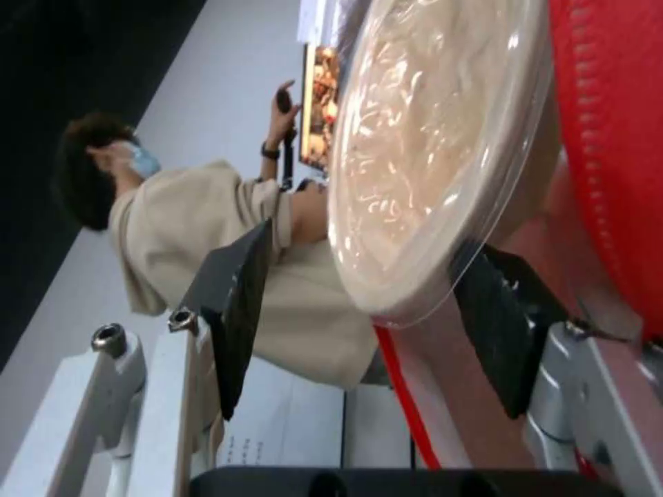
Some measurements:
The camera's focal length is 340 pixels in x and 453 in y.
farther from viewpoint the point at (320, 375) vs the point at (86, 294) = The point at (86, 294).
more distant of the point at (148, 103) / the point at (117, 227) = The point at (148, 103).
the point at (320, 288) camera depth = 0.73 metres.
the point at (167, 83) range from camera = 3.64 metres.
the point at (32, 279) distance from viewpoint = 2.67 metres.
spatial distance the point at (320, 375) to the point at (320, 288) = 0.16 metres.
